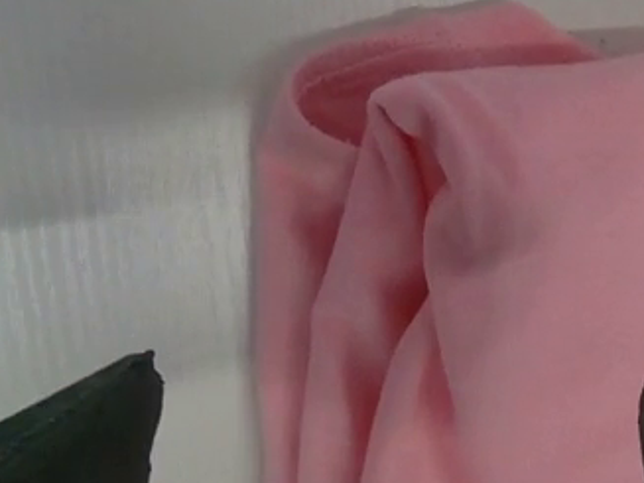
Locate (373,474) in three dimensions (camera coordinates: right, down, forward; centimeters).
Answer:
(1.3, 5.5, 20.1)

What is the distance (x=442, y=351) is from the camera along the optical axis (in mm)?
184

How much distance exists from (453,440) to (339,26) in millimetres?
99

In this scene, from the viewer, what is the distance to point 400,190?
0.550 feet

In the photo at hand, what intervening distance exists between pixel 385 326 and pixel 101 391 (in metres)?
0.077

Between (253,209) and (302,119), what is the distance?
0.024 meters

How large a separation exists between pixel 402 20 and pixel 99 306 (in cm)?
8.7

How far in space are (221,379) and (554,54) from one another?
0.107 metres

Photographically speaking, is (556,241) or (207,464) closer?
(556,241)

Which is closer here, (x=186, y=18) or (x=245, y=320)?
(x=186, y=18)

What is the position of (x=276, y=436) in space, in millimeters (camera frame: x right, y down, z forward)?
(-10, 48, 213)

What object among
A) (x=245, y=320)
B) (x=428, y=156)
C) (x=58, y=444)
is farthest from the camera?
(x=245, y=320)

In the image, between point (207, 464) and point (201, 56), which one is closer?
point (201, 56)

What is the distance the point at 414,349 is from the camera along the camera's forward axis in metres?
0.184

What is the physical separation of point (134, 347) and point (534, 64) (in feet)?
0.354

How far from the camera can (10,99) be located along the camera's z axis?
163 mm

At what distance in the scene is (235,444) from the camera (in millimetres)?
212

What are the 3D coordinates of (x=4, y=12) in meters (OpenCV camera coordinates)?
(-0.055, -0.040, 0.157)

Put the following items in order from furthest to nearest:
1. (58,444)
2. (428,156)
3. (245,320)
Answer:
(245,320)
(428,156)
(58,444)

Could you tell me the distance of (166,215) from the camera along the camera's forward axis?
18.1cm

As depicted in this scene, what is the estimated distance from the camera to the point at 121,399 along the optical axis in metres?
0.132

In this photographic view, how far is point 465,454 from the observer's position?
0.200 m

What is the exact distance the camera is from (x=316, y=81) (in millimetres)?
173
